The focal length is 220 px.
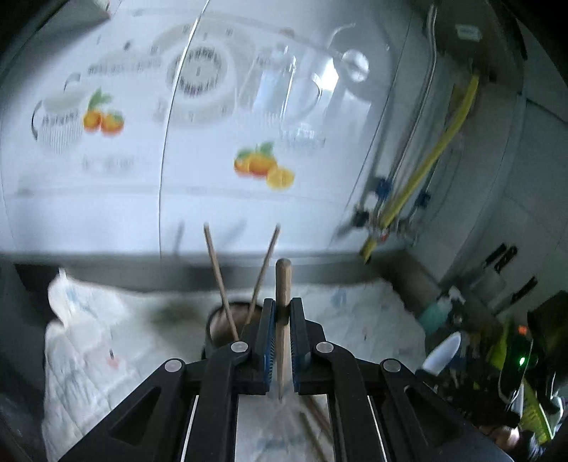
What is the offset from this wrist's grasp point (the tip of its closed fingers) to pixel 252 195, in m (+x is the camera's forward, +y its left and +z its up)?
(0.194, 0.049, 0.111)

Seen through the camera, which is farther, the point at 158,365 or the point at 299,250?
the point at 299,250

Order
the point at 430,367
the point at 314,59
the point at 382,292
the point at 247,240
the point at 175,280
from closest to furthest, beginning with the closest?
the point at 430,367, the point at 314,59, the point at 175,280, the point at 247,240, the point at 382,292

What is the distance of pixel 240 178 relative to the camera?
30.1cm

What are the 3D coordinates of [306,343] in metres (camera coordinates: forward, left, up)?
(0.082, -0.009, -0.039)

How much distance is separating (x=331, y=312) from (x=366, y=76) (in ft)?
1.569

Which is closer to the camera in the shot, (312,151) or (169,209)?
(169,209)

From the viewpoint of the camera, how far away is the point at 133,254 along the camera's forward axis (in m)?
0.289

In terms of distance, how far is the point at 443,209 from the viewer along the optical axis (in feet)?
1.621

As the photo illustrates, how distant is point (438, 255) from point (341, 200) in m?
0.370

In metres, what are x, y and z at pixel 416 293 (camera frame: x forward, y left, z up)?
(0.556, -0.395, -0.140)

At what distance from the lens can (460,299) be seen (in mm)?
410

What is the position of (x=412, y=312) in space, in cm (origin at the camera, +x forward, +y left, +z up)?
(55.8, -38.6, -19.9)

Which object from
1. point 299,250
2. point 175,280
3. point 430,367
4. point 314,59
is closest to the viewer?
point 430,367

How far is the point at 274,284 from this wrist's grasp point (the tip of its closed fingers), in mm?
290

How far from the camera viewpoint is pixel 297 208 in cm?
37.4

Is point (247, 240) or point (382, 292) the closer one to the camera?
point (247, 240)

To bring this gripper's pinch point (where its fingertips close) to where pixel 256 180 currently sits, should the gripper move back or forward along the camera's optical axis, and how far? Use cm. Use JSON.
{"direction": "forward", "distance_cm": 18.2}

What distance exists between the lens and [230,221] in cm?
33.6

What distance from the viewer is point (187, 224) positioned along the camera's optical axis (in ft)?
1.008

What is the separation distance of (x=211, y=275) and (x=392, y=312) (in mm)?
452

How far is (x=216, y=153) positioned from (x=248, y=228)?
0.137m

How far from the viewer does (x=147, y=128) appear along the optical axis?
0.666 ft

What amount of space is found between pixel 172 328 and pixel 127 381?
13.0 cm

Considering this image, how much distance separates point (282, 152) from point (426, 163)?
294mm

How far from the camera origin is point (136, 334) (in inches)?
11.19

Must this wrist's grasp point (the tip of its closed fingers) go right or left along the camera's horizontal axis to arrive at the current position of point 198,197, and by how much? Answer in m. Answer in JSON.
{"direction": "left", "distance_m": 0.123}
